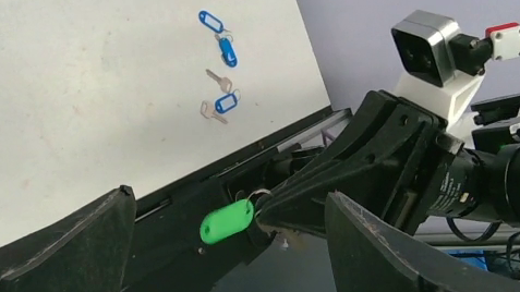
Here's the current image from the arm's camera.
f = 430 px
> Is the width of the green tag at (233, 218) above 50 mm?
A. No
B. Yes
A
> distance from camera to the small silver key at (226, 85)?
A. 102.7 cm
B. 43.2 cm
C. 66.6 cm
C
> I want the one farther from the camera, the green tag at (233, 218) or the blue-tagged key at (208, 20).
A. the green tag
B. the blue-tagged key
B
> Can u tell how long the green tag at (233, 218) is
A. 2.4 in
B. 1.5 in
B
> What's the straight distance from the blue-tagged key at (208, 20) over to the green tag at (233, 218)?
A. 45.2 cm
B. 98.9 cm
A
